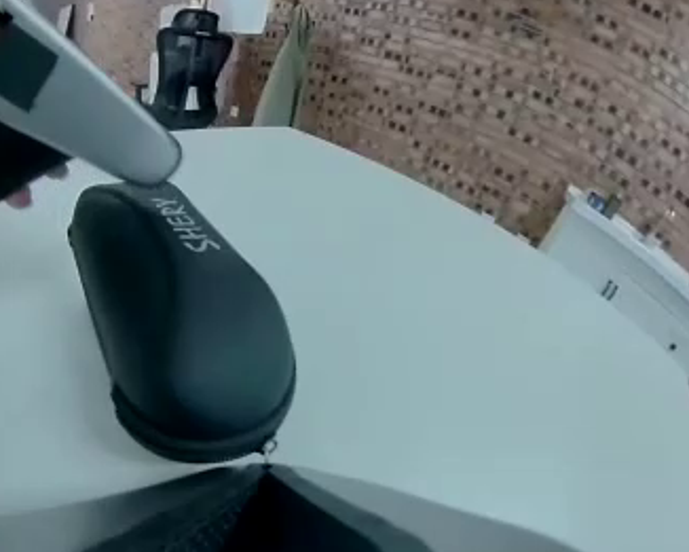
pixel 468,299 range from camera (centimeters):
28.1
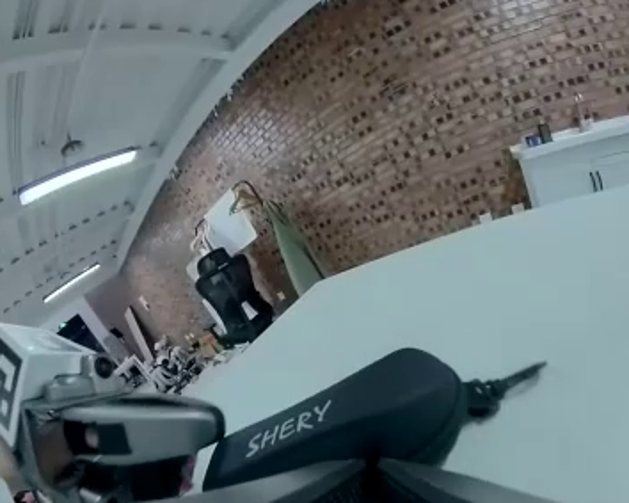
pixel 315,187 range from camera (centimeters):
243.6
